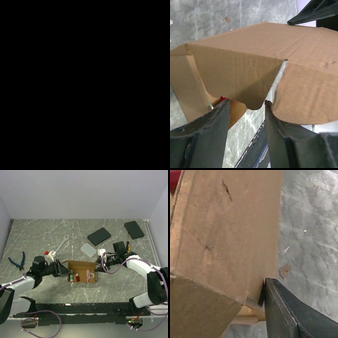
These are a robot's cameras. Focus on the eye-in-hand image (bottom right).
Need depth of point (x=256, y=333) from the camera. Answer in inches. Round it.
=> Approximately 9 inches
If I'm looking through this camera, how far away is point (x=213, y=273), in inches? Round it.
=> Approximately 3 inches
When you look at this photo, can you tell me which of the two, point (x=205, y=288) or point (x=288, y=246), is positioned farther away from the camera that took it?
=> Point (x=288, y=246)
